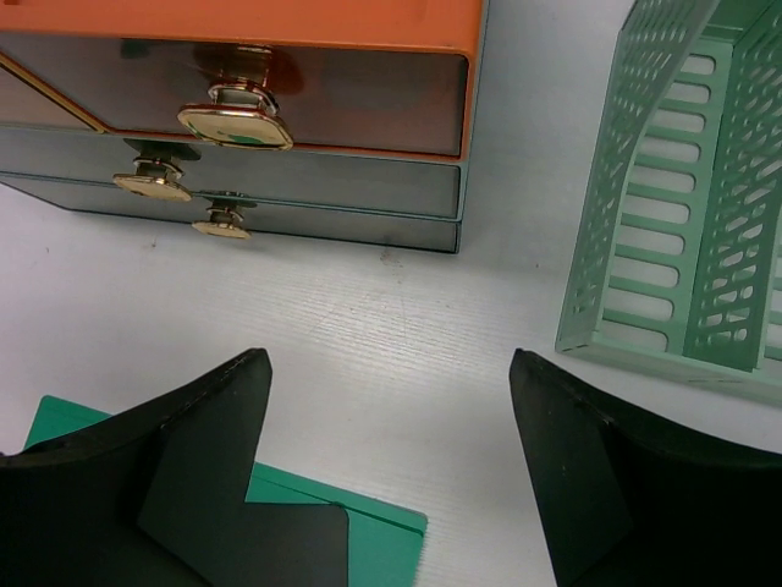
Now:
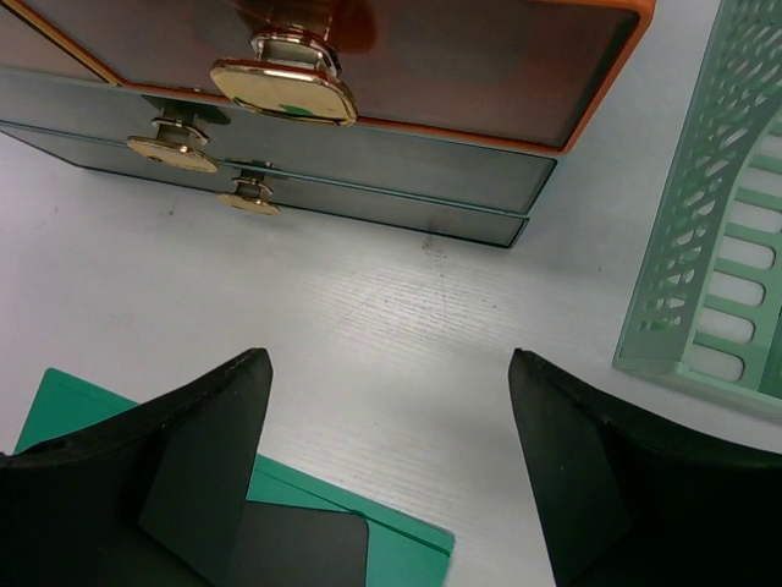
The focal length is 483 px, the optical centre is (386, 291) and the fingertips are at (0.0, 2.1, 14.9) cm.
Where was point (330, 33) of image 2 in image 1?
[267, 81]
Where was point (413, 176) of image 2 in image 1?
[357, 193]
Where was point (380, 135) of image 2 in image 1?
[320, 158]
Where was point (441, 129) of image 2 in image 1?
[365, 148]
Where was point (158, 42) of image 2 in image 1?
[136, 95]
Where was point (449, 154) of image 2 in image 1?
[379, 170]
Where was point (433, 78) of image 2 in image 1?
[350, 110]
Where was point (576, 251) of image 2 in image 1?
[515, 251]
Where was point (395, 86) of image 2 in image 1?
[323, 117]
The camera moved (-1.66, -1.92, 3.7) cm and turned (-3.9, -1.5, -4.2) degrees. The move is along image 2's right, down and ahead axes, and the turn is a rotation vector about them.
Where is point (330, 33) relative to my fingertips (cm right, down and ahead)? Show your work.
Match in image 1: (267, 81)
Lens distortion: small
Corrected for the turn = (267, 81) rotated by (3.9, 1.5, 4.2) degrees = (294, 34)
Shift in x = 294 - 330 = -36 px
Pixels from centre = 294 - 386 = -92 px
Depth = (focal length · move right - pixels from centre · move ahead) / shift = (483 · (-1.66) - (-92) · 3.7) / (-36) = (-801.78 - (-340.4)) / (-36) = -461.38 / (-36) = 12.8 cm
Right of the camera = (x - centre x) · depth / focal length = (330 - 386) · 12.8 / 483 = -1.5 cm
Down from the camera = (y - centre y) · depth / focal length = (33 - 291) · 12.8 / 483 = -6.8 cm
Offset = (right, down, depth) - fingertips = (-1.5, -6.8, 12.8) - (0.0, 2.1, 14.9) = (-1.5, -8.9, -2.1) cm
Would closing now pinch that exact spot? no
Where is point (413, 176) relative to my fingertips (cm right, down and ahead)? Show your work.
Match in image 1: (357, 193)
Lens distortion: small
Corrected for the turn = (357, 193) rotated by (3.9, 1.5, 4.2) degrees = (378, 157)
Shift in x = 378 - 413 = -35 px
Pixels from centre = 378 - 386 = -8 px
Depth = (focal length · move right - pixels from centre · move ahead) / shift = (483 · (-1.66) - (-8) · 3.7) / (-35) = (-801.78 - (-29.6)) / (-35) = -772.18 / (-35) = 22.1 cm
Right of the camera = (x - centre x) · depth / focal length = (413 - 386) · 22.1 / 483 = 1.2 cm
Down from the camera = (y - centre y) · depth / focal length = (176 - 291) · 22.1 / 483 = -5.3 cm
Offset = (right, down, depth) - fingertips = (1.2, -5.3, 22.1) - (0.0, 2.1, 14.9) = (1.2, -7.4, 7.2) cm
Would closing now pinch that exact spot? no
